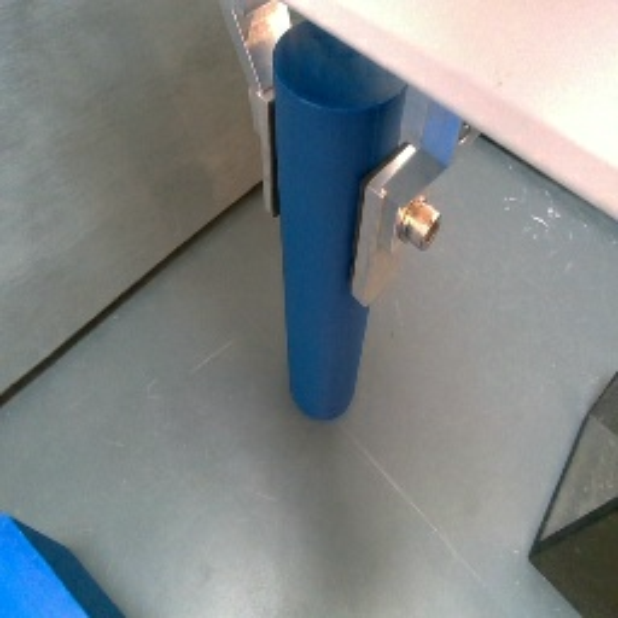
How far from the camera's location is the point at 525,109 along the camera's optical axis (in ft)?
0.199

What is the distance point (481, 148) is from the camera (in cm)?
33.5

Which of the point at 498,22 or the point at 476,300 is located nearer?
the point at 498,22

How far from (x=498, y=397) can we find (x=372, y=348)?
0.252 feet

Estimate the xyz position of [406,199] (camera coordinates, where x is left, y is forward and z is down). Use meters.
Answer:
(-0.033, 0.119, -0.027)

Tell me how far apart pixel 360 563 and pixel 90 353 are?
0.185 meters

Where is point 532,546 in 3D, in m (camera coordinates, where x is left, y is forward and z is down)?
(-0.114, 0.185, 0.087)

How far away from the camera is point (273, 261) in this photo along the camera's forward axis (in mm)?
271

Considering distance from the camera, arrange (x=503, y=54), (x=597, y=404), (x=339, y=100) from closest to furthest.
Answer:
(x=503, y=54)
(x=339, y=100)
(x=597, y=404)

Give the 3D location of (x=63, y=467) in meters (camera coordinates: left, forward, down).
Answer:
(0.129, 0.204, 0.063)

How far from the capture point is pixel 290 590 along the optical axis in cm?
17.8

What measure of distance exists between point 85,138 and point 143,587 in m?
0.197

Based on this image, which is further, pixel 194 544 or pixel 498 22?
pixel 194 544

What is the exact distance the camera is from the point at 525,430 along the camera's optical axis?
0.702 ft

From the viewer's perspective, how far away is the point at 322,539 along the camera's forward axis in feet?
0.616

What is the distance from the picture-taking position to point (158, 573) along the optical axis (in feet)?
0.593

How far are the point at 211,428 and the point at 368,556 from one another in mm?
98

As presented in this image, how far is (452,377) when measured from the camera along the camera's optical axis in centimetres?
23.0

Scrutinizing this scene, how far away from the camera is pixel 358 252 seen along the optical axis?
136mm

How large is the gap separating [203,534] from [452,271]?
205 millimetres

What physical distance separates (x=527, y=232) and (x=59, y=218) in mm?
325

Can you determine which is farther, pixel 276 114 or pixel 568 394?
pixel 568 394

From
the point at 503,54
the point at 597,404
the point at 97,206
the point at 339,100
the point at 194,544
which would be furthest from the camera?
the point at 97,206
